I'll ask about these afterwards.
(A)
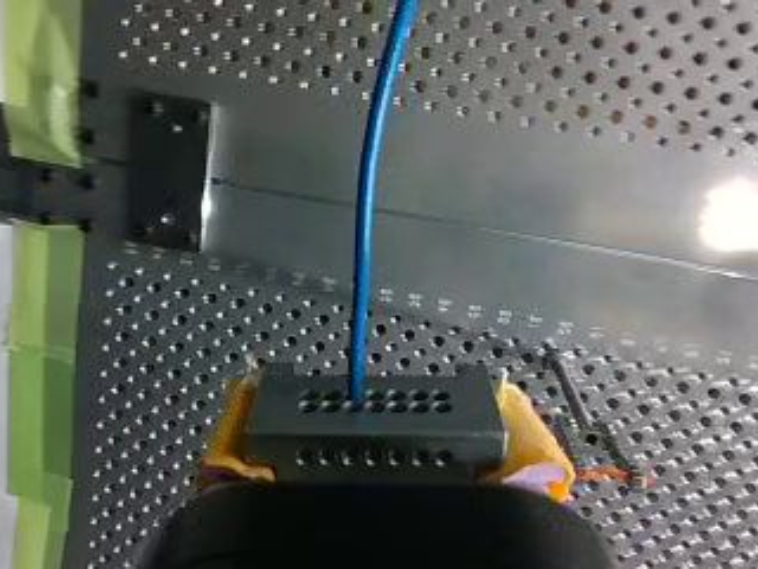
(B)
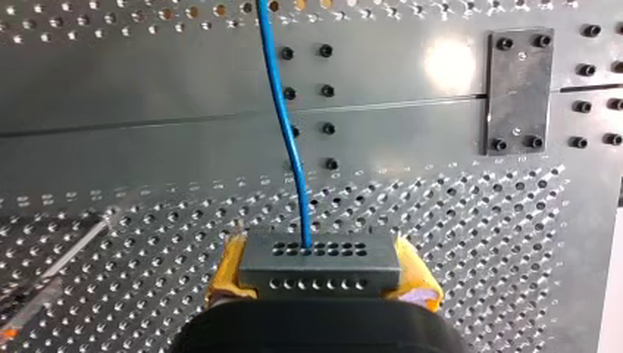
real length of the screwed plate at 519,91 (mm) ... 98
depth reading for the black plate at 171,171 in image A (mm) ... 471
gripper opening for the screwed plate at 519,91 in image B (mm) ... 50
